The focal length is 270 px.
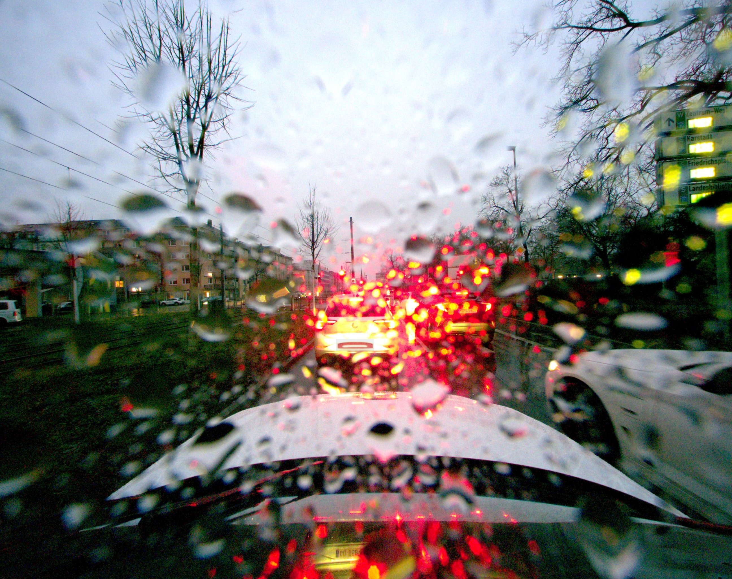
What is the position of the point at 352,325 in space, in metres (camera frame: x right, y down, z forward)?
(-0.36, 0.71, 5.26)

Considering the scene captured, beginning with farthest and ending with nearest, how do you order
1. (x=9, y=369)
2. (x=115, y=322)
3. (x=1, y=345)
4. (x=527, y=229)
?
(x=115, y=322)
(x=527, y=229)
(x=1, y=345)
(x=9, y=369)

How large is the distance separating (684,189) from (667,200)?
42 cm

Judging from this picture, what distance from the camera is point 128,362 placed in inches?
242

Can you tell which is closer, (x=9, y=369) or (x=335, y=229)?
(x=9, y=369)

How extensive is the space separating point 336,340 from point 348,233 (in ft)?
88.3

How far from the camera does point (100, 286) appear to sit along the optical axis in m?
34.1

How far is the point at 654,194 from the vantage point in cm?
657

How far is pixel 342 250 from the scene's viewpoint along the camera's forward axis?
31.6 metres

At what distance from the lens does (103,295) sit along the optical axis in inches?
1354

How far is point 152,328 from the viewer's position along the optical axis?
1259cm

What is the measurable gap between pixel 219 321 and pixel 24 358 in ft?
25.2

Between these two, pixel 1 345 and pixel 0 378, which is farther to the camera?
pixel 1 345

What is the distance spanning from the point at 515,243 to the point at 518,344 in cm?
830

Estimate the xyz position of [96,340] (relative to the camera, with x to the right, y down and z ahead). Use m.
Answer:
(-9.40, 1.78, 9.38)

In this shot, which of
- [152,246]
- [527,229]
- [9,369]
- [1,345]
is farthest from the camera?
[152,246]

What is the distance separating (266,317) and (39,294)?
106ft

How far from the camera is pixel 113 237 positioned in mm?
58294

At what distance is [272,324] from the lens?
12.1 metres

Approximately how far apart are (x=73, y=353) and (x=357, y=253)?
85.1 ft

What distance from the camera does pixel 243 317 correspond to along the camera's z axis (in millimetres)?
17220

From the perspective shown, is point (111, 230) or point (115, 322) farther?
point (111, 230)

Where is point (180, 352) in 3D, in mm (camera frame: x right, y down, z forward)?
(-4696, 1559, 6754)
